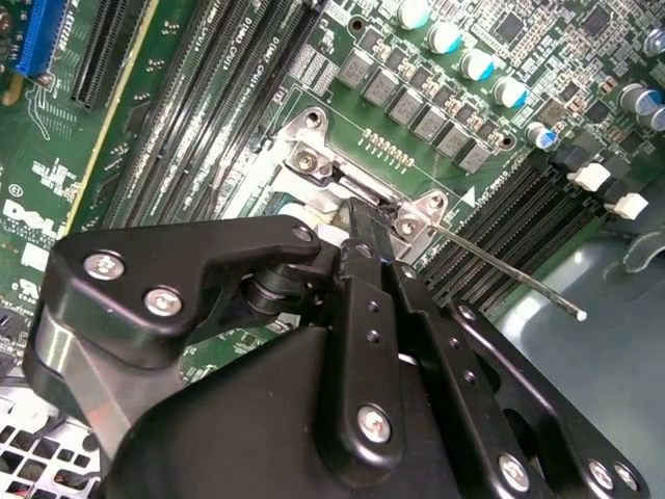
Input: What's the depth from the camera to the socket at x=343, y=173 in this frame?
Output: It's about 15.1 centimeters away.
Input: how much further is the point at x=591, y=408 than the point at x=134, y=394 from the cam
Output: Estimated 7.6 centimeters.
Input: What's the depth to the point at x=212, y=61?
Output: It's about 13.3 centimeters away.
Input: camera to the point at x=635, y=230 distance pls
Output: Depth: 15.3 centimeters.
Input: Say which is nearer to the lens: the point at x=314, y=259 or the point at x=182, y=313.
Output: The point at x=182, y=313 is nearer.
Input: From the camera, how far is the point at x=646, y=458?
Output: The depth is 11.8 centimeters.
